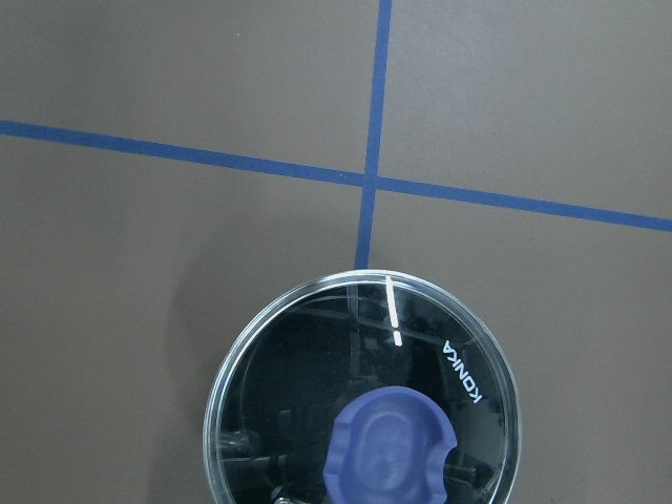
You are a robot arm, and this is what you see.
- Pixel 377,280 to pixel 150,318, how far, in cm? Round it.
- It's about 17 cm.
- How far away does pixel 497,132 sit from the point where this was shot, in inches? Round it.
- I'd say 15 in.
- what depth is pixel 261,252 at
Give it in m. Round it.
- 0.35 m or so.
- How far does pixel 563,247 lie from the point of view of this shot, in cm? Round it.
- Around 38 cm.
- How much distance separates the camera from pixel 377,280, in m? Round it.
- About 0.28 m from the camera.
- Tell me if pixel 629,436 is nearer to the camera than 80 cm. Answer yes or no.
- Yes.
